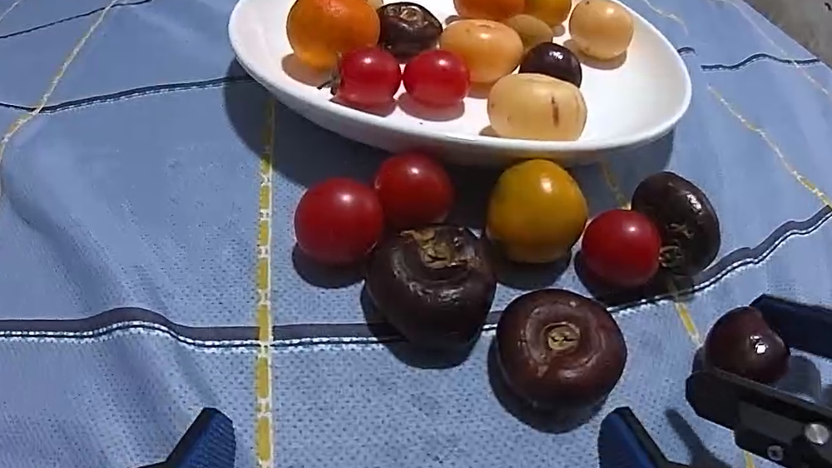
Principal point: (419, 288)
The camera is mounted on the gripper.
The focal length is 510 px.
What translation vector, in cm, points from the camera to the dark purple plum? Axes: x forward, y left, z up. (14.4, -11.2, -2.2)
